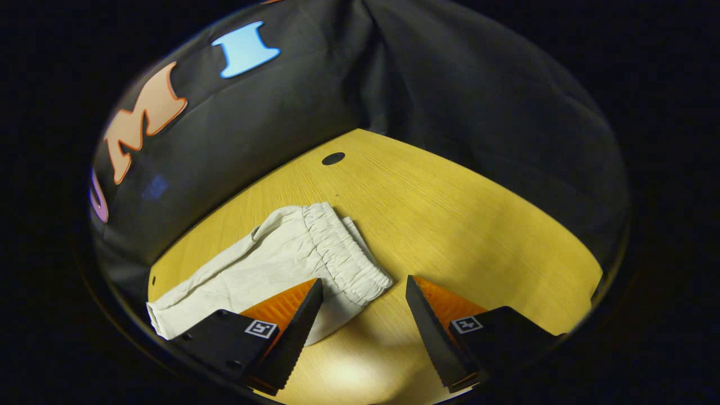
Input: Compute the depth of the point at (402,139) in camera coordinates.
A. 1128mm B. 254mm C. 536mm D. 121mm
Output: C. 536mm
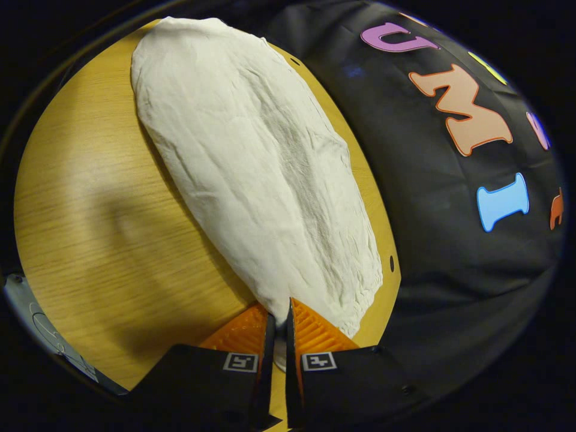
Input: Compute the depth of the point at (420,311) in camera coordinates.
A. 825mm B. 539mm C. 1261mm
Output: B. 539mm
